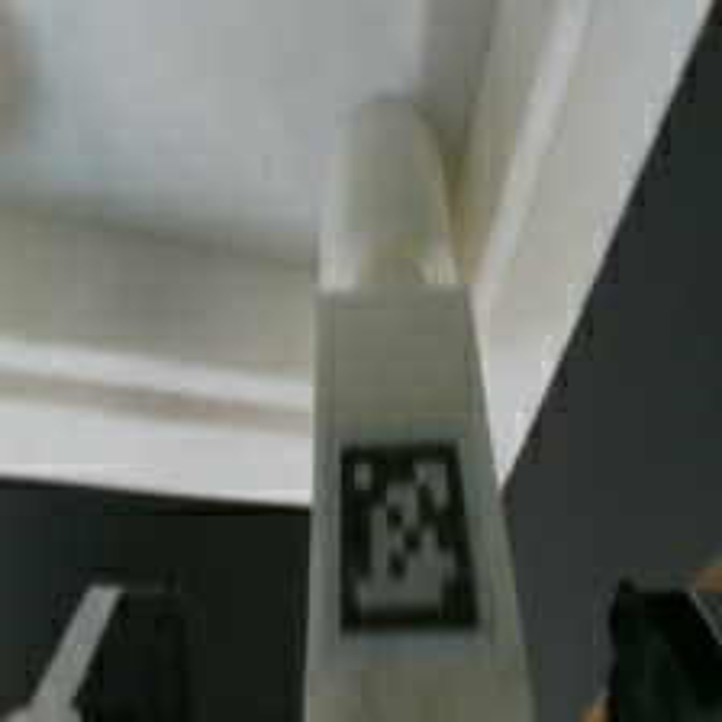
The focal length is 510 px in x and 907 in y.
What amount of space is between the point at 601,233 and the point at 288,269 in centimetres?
8.2

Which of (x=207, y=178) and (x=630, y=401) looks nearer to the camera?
(x=207, y=178)

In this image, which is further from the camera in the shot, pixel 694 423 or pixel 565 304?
pixel 694 423

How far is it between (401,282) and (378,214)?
0.035 ft

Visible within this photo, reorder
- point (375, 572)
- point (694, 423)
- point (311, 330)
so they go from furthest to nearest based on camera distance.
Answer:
point (694, 423) → point (311, 330) → point (375, 572)

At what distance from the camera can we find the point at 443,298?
0.10 meters

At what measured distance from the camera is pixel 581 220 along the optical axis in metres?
0.11

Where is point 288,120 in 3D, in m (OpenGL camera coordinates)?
(-0.019, 0.033, -0.125)

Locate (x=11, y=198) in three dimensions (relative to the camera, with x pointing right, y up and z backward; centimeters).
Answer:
(-9.1, 2.3, -13.1)

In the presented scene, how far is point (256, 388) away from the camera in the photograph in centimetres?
13.5

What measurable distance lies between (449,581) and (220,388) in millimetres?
75

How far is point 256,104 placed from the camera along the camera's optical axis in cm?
12.3

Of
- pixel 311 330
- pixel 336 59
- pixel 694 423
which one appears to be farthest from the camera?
pixel 694 423

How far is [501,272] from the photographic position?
4.50 inches

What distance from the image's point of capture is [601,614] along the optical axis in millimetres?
265

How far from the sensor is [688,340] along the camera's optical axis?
174 millimetres

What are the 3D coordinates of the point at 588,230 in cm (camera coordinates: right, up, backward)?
(4.8, 1.5, -11.0)

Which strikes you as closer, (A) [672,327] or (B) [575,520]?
(A) [672,327]

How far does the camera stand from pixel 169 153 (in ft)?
0.42

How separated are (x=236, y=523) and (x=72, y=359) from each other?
9.3 centimetres

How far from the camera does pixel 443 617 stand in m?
0.08

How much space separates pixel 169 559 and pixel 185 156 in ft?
0.41

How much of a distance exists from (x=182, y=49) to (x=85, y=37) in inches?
0.82
